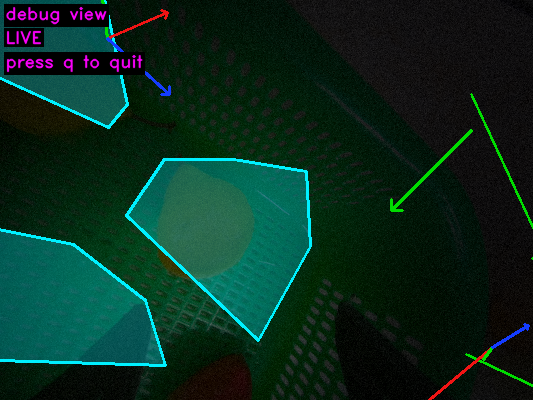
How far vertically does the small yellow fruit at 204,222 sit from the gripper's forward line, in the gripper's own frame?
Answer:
Up by 0.026m
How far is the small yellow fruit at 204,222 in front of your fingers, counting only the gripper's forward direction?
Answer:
Approx. 0.030m
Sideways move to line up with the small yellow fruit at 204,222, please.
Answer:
Left by 0.016m
